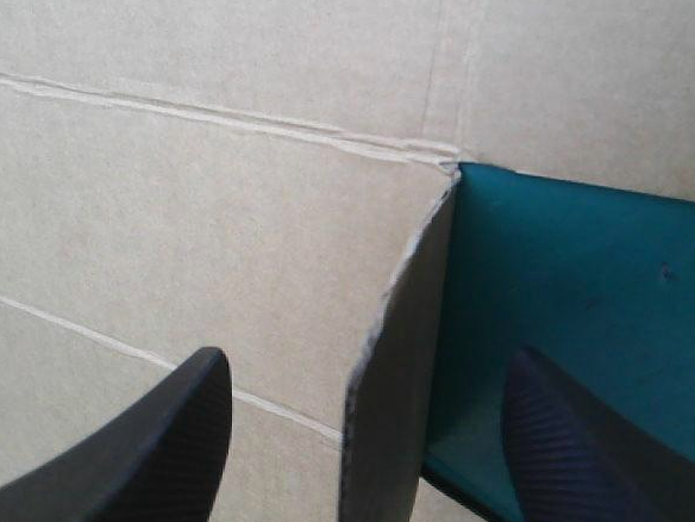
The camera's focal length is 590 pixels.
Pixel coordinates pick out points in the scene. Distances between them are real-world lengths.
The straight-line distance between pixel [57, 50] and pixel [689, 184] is 0.206 m.
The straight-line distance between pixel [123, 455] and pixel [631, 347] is 0.120 m.
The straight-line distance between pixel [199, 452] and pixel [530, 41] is 0.111 m.
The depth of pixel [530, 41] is 0.134 m.
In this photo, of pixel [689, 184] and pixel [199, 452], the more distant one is pixel [689, 184].
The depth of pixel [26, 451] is 0.323 m.
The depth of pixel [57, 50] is 0.212 m.
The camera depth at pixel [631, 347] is 0.147 m.
